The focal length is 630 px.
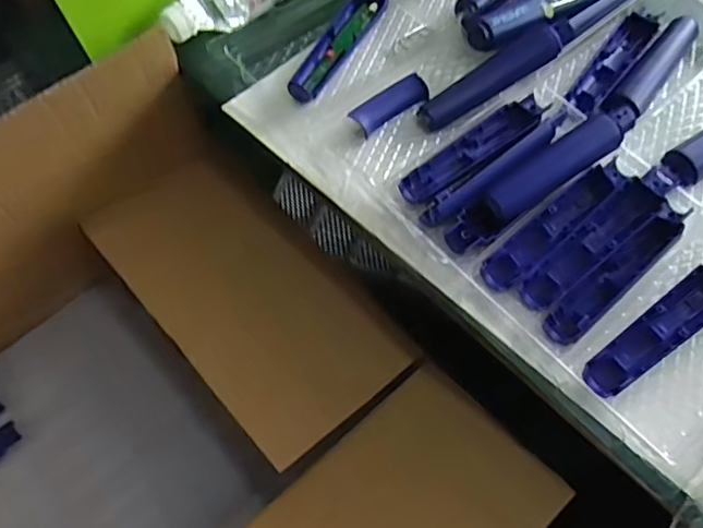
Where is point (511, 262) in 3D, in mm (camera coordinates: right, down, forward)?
(131, -1, 509)

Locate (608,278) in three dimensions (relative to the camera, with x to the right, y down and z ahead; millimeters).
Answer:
(206, 12, 496)

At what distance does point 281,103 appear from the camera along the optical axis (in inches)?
24.33

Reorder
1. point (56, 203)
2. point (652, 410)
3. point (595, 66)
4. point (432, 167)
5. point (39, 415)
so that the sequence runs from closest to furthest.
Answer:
point (652, 410) < point (432, 167) < point (595, 66) < point (39, 415) < point (56, 203)

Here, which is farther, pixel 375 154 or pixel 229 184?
pixel 229 184

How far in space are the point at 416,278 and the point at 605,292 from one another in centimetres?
15.2

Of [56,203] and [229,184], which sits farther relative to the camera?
[56,203]

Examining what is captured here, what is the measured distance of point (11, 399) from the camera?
716 mm

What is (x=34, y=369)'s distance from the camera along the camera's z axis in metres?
0.736

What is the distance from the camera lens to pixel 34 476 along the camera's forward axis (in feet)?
2.213

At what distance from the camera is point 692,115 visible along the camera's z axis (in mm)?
586

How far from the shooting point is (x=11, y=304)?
0.885 meters

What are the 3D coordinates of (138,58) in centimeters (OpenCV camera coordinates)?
(-19.9, -19.4, 61.2)

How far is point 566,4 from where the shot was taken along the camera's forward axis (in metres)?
0.626

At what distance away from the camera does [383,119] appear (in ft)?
1.942

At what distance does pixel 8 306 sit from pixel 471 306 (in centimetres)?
67.4

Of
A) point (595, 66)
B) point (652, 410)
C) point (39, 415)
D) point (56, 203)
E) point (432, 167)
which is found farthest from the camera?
point (56, 203)

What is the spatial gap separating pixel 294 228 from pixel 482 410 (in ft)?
0.939

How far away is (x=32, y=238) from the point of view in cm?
88.4

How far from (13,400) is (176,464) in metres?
0.193

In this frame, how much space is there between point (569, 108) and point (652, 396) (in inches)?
10.58

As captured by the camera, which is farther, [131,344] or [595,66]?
[131,344]

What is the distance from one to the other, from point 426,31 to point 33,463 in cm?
60.4
